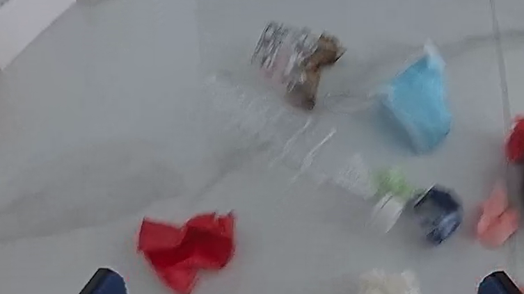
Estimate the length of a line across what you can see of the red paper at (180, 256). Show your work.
Actual span ≈ 7.2 cm
Edges: (146, 259), (234, 252)
Span in pixels = √((234 − 146)² + (259 − 252)²) = 88 px
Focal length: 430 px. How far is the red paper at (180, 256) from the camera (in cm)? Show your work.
Depth = focal length × actual span / span in pixels = 430 × 7.2 / 88 = 35.2 cm
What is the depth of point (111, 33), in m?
0.551
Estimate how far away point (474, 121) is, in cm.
47.4
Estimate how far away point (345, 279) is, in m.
0.351
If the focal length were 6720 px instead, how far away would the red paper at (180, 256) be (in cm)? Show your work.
Depth = focal length × actual span / span in pixels = 6720 × 7.2 / 88 = 549.8 cm
